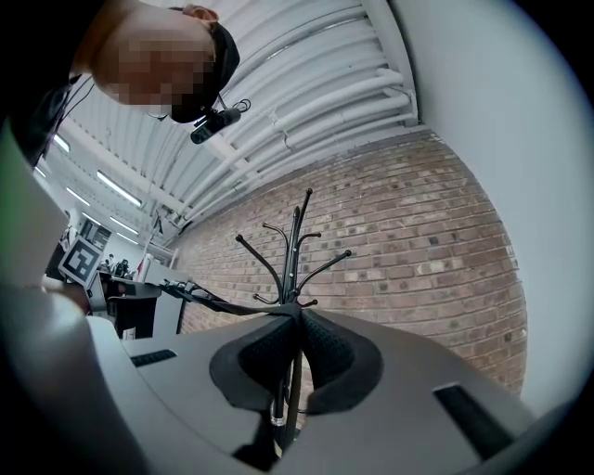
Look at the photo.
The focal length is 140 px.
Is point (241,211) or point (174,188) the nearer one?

point (241,211)

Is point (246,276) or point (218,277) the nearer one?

point (246,276)

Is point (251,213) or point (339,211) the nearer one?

point (339,211)

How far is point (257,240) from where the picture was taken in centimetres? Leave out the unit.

107.9

